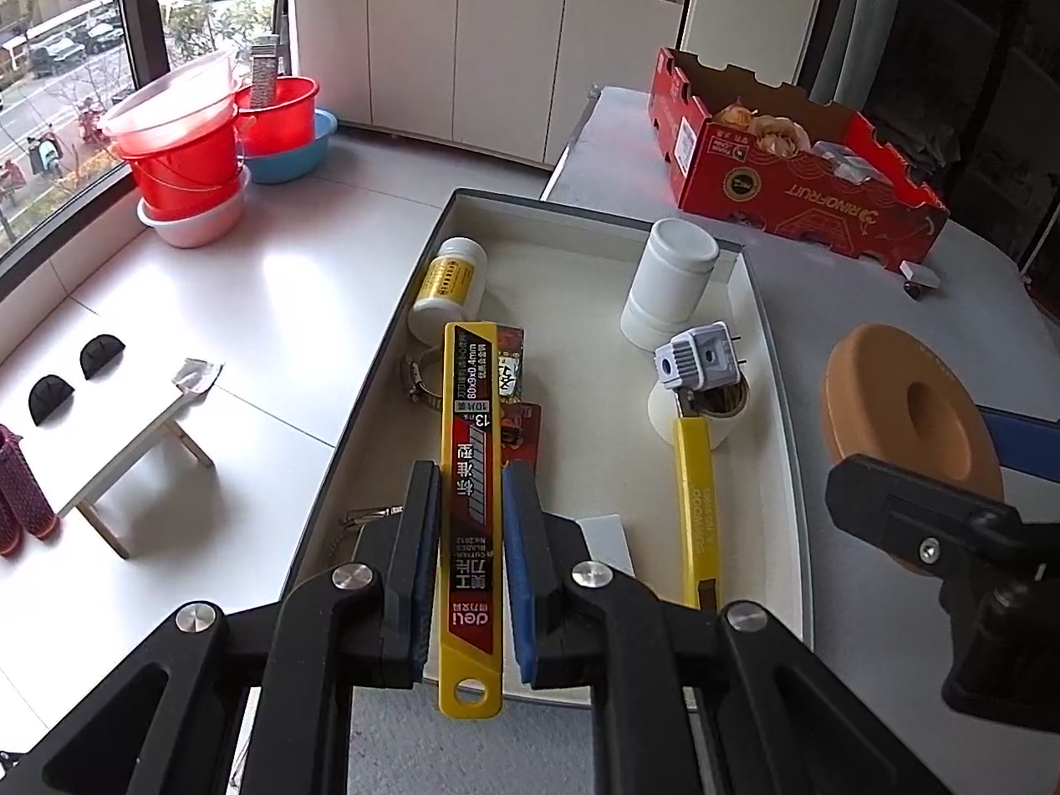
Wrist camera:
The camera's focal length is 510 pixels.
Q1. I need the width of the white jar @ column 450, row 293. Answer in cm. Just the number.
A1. 3.2

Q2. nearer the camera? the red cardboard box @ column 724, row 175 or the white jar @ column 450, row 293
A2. white jar

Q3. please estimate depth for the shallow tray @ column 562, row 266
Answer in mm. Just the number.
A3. 334

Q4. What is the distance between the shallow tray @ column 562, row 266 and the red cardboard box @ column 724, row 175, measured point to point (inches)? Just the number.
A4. 7.0

